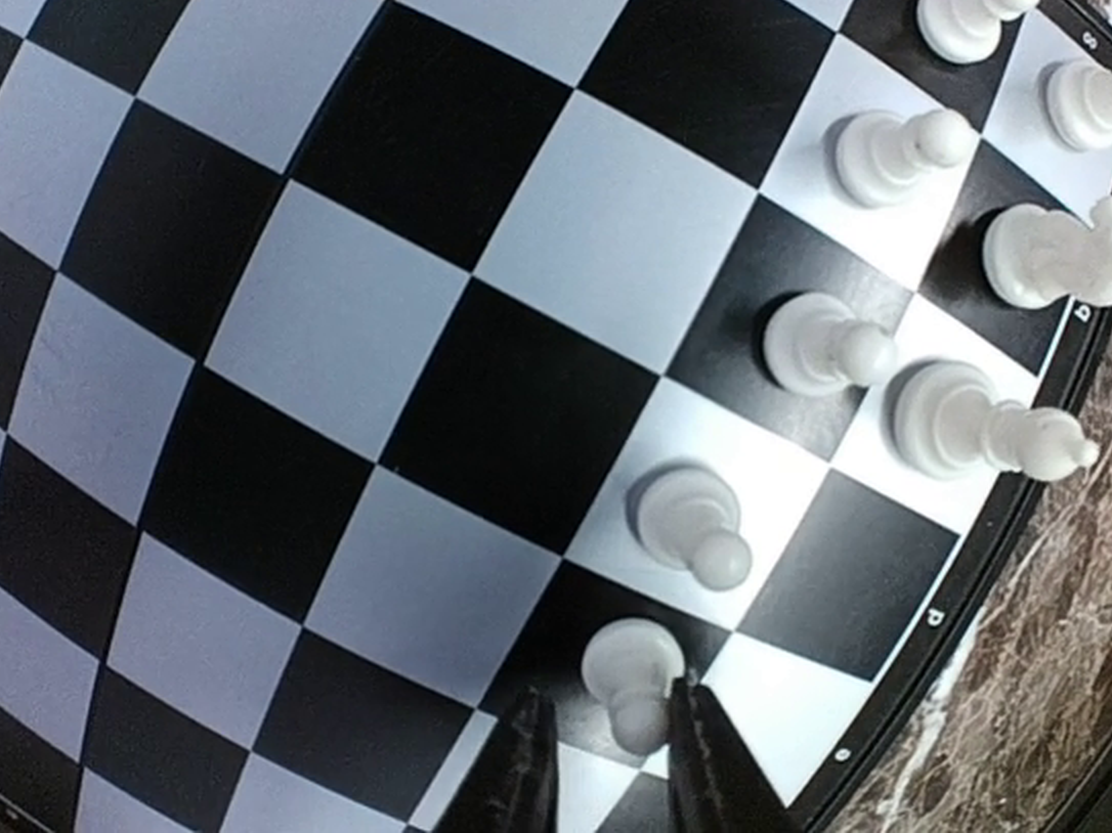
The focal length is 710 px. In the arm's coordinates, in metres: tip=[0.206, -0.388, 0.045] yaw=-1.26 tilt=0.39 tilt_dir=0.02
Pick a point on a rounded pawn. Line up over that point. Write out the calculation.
Rounded pawn: pixel (685, 514)
Where the gripper would land: (613, 717)
Error right in the picture ≈ 0.012 m
Error up in the picture ≈ 0.030 m
Picture right, in the arm's axes = (cos(yaw), sin(yaw)) = (cos(-1.26), sin(-1.26)) = (0.306, -0.952)
Picture up, in the arm's axes = (-sin(yaw), cos(yaw)) = (0.952, 0.306)
Move = error right * picture right + error up * picture up = 0.012 * (0.306, -0.952) + 0.030 * (0.952, 0.306) = (0.032, -0.002) m
New position = tip + move = (0.206, -0.388) + (0.032, -0.002) = (0.238, -0.390) m
Length of the move = sqrt(0.032^2 + (-0.002)^2) = 0.032 m
Already lined up (within 0.02 m)? 0.032 >= 0.02, so no
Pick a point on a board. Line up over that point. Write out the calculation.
Board: pixel (398, 189)
Where the gripper would land: (613, 717)
Error right in the picture ≈ -0.029 m
Error up in the picture ≈ 0.077 m
Picture right, in the arm's axes = (cos(yaw), sin(yaw)) = (cos(-1.26), sin(-1.26)) = (0.306, -0.952)
Picture up, in the arm's axes = (-sin(yaw), cos(yaw)) = (0.952, 0.306)
Move = error right * picture right + error up * picture up = -0.029 * (0.306, -0.952) + 0.077 * (0.952, 0.306) = (0.064, 0.051) m
New position = tip + move = (0.206, -0.388) + (0.064, 0.051) = (0.270, -0.337) m
Length of the move = sqrt(0.064^2 + 0.051^2) = 0.082 m
Already lined up (within 0.02 m)? 0.082 >= 0.02, so no
